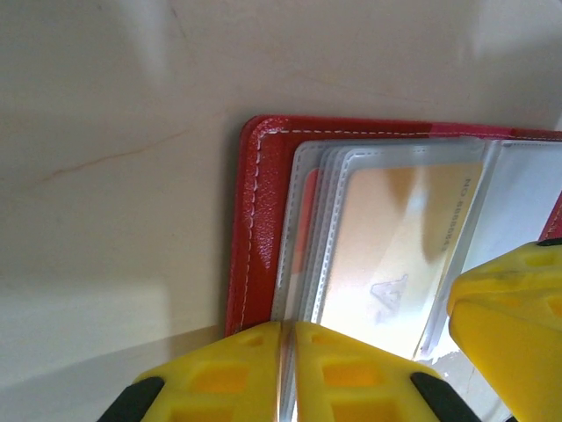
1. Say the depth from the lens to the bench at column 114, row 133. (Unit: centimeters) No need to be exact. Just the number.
6
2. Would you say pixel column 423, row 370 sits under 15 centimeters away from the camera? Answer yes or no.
yes
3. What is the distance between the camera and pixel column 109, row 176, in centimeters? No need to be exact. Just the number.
6
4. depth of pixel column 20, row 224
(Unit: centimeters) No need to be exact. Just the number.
6
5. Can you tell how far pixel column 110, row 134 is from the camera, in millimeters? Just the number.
61
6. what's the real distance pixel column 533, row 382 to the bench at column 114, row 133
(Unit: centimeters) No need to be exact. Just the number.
11
